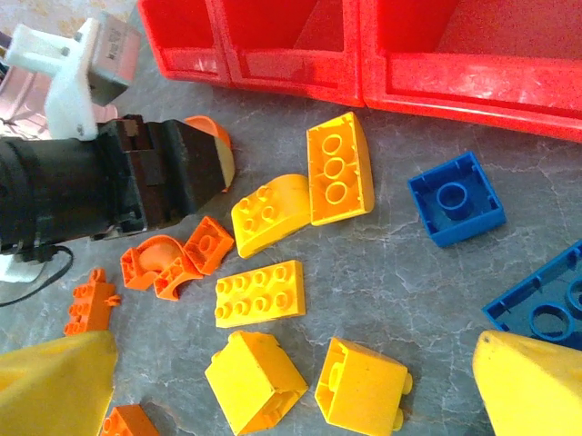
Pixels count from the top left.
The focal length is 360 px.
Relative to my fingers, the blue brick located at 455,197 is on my right.
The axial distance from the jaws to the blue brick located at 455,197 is 9 cm.
